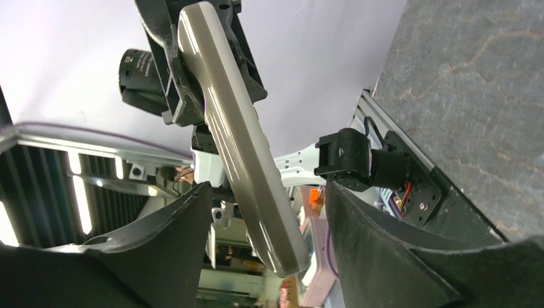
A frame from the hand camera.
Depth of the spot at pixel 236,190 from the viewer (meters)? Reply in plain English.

The camera sees the spot at pixel 236,190 at a depth of 0.121 meters.

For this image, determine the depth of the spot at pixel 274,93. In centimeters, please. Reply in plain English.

The spot at pixel 274,93 appears at a camera distance of 71.3 centimeters.

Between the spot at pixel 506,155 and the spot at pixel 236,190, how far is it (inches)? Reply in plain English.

As the crow flies, the spot at pixel 236,190 to the spot at pixel 506,155 is 12.5 inches.

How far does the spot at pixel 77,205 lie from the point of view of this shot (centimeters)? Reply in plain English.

Relative to the camera, the spot at pixel 77,205 sits at a depth of 304.9 centimeters.

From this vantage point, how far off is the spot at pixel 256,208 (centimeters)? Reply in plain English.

The distance between the lens and the spot at pixel 256,208 is 11.1 centimeters.

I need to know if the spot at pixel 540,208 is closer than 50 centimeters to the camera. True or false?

True

